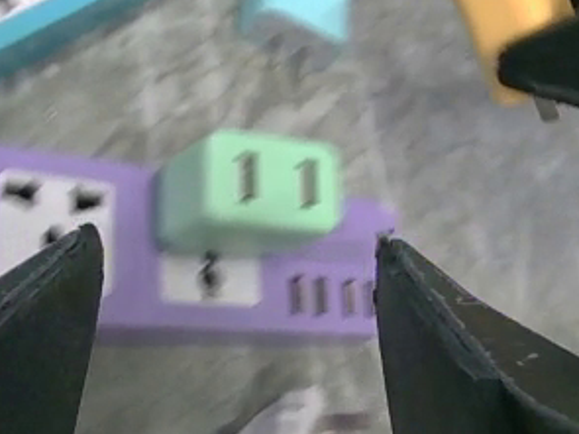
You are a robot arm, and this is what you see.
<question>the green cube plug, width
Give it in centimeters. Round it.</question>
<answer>Around 5 cm.</answer>
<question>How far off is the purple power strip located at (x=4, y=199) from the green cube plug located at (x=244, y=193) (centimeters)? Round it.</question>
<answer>Around 7 cm.</answer>
